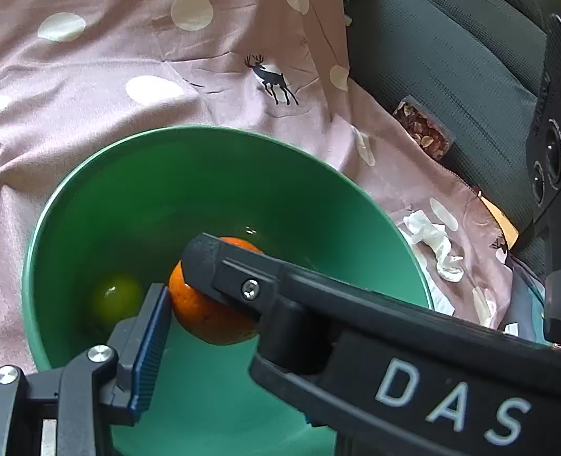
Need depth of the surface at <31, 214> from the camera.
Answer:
151 mm
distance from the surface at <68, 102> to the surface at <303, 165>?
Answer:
236 mm
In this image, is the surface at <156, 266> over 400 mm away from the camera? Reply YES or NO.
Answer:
NO
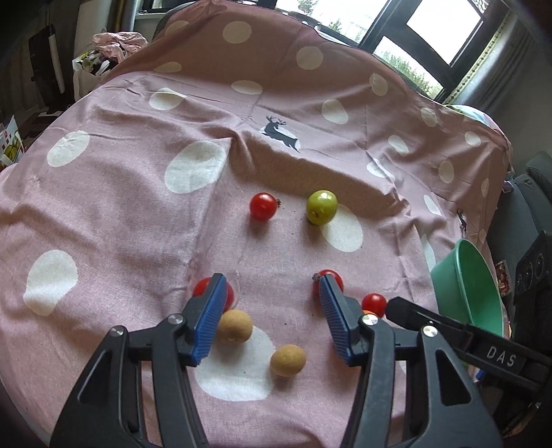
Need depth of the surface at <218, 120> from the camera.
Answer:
250 mm
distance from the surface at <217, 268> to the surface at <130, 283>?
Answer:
72 mm
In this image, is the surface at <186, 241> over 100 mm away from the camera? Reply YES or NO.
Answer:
YES
